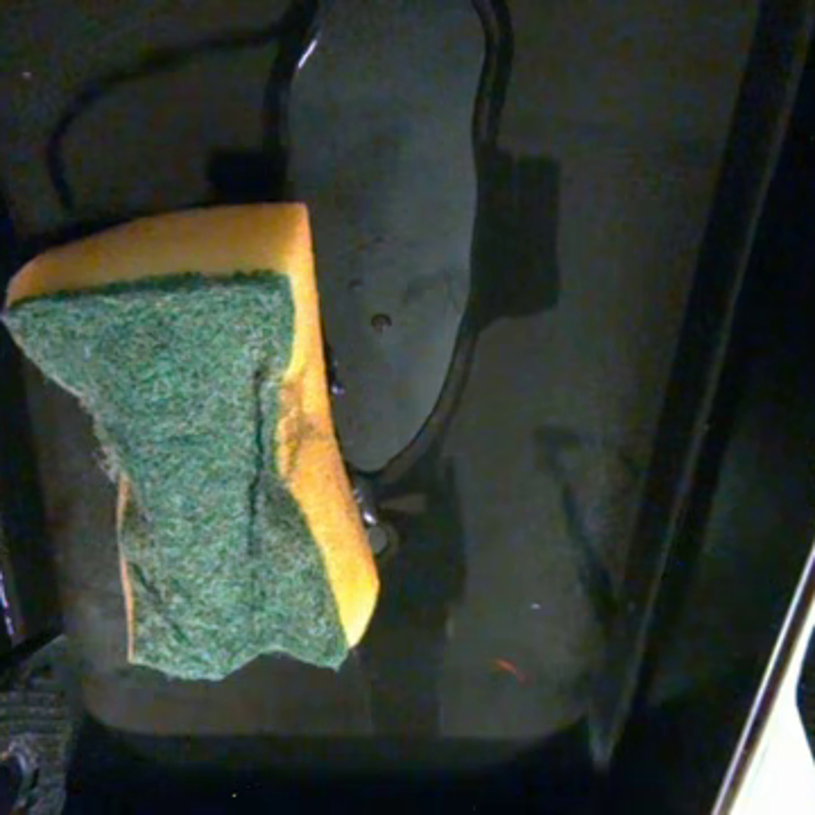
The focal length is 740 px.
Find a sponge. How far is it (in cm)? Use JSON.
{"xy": [159, 315], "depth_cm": 12.5}
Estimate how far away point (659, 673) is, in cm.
20.3
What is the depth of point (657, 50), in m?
0.141
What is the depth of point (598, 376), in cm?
17.1
